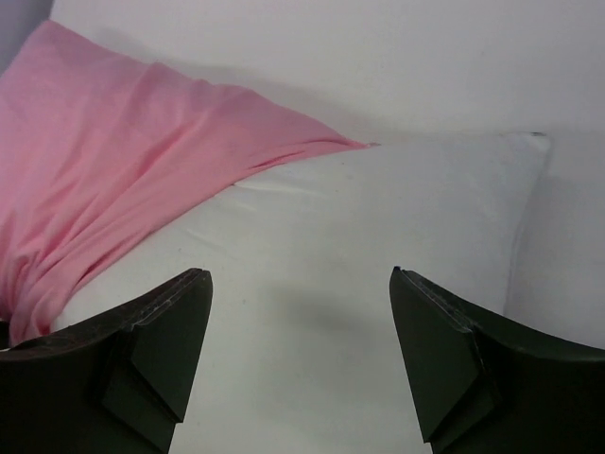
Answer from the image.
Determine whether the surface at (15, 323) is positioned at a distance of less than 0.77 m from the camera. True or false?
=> true
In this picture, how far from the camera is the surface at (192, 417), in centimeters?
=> 29.5 cm
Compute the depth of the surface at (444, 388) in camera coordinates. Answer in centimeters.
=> 9.5 cm
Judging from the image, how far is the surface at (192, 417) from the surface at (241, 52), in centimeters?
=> 42.0 cm
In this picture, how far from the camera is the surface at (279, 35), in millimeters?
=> 462 mm
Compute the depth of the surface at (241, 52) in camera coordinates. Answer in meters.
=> 0.479 m
